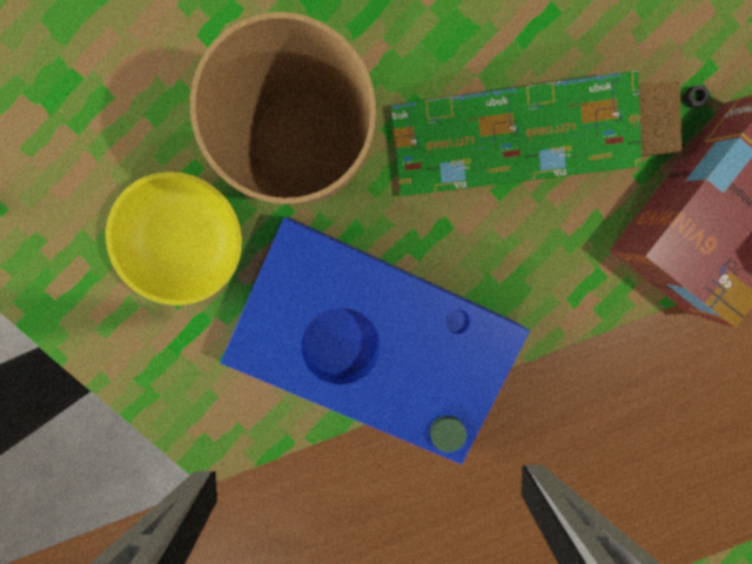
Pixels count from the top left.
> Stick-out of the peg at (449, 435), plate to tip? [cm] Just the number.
0.6
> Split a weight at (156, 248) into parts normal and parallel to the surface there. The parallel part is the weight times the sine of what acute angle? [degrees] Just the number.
1
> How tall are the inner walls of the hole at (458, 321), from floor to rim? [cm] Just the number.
0.5
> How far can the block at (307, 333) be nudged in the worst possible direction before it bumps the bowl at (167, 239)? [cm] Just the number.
1.6
